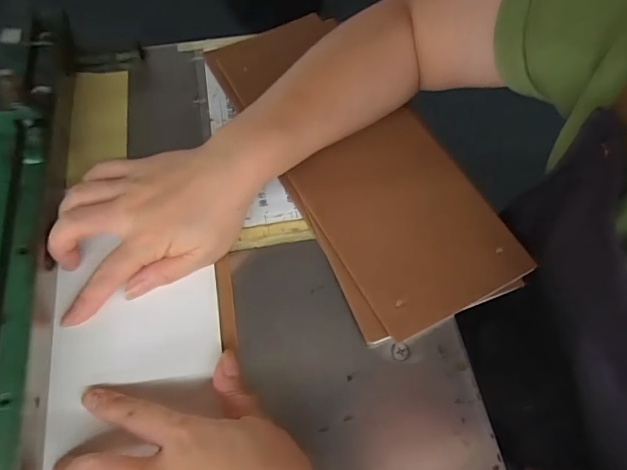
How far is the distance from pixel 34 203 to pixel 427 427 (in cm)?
30.2

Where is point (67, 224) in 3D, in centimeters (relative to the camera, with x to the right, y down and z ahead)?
(-15.6, -0.7, 27.4)

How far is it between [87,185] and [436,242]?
248 millimetres

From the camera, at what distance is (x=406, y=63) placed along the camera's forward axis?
0.328 metres

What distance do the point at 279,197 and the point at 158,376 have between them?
15.6 cm

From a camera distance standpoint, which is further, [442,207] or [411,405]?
[442,207]

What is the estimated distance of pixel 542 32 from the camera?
24.8 cm

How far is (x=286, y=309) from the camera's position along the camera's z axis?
1.010 ft

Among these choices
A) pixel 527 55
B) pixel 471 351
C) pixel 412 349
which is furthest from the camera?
pixel 471 351

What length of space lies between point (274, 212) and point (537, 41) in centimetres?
20.0

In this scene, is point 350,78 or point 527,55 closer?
point 527,55

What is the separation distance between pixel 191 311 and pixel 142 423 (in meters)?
0.080

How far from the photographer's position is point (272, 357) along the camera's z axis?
290 mm

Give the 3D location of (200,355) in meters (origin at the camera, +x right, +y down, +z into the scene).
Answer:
(-0.075, 0.080, 0.288)

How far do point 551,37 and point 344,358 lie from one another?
224 millimetres

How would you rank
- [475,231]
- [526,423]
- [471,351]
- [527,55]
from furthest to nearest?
[471,351] → [526,423] → [475,231] → [527,55]

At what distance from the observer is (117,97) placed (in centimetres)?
39.0

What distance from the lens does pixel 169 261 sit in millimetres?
296

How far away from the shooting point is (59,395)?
271 mm

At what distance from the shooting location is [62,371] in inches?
10.92

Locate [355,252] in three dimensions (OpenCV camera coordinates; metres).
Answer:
(0.030, 0.013, 0.317)

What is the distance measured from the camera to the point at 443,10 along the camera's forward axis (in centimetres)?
30.3
